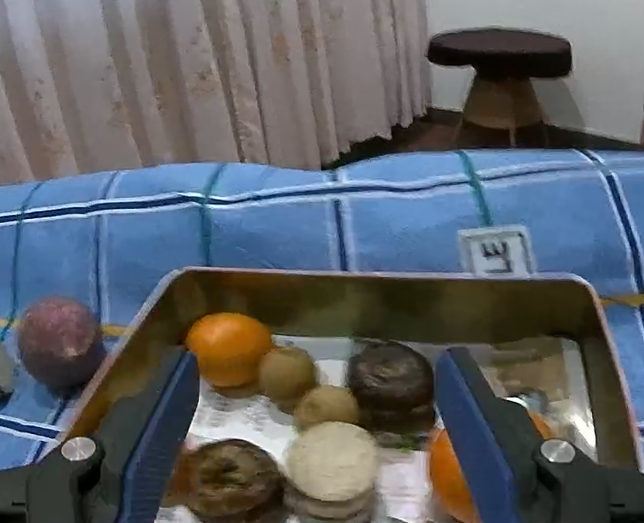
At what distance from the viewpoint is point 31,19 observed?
2.846 feet

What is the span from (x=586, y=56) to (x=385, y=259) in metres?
2.25

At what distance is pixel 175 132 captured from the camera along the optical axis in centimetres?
131.6

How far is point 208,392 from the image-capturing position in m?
0.22

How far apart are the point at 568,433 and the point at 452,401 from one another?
110 mm

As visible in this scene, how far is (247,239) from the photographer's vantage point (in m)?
0.26

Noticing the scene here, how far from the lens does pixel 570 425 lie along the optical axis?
0.573 ft

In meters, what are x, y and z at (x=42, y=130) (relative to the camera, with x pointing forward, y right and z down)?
(0.988, -0.684, -0.312)

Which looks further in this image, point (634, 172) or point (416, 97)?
point (416, 97)

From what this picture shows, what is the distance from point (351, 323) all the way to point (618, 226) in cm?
15.4

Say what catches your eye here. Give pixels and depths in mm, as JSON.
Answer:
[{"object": "metal tin", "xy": [385, 291], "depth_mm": 215}, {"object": "pale layered round", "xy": [332, 468], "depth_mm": 150}, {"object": "dark wrinkled fruit", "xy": [389, 384], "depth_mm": 186}]

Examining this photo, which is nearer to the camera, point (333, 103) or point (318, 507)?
point (318, 507)

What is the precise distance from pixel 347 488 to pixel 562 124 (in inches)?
95.61

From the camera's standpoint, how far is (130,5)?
1.04m

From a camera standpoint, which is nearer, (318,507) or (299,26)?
(318,507)

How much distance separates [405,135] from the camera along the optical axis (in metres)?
2.24

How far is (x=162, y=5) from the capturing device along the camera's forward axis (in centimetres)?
112.2

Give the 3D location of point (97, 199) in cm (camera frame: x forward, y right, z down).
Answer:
(29.0, -15.0, -3.9)
